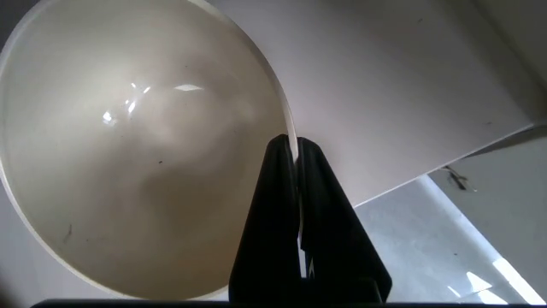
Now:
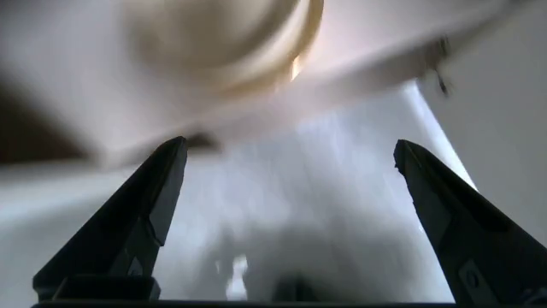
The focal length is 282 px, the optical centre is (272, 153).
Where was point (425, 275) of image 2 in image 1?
out of view
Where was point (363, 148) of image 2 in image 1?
[381, 241]
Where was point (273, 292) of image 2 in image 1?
out of view
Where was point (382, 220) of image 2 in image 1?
out of view
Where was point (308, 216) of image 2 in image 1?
out of view
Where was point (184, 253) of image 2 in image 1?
out of view
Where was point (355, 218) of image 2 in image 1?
out of view
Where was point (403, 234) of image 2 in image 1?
out of view
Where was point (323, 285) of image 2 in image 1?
out of view
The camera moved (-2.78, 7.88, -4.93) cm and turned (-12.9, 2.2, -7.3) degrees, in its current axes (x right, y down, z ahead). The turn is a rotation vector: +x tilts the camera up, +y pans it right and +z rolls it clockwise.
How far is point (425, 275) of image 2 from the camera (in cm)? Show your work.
In image 1: out of view, so can't triangulate
Estimated depth ~ 60.0 cm
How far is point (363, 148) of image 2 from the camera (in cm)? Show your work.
In image 1: (381, 241)
Lens distortion: small
Without the rotation = (381, 241) rotated by (12.9, -2.2, 7.3) degrees = (357, 186)
Shift in y = 186 - 148 = 38 px
Pixels from centre = 186 - 153 = 33 px
Depth = (focal length * move down - pixels from centre * move ahead) / shift = (282 * 7.88 - 33 * (-4.93)) / 38 = (2222.16 - (-162.69)) / 38 = 2384.85 / 38 = 62.8 cm
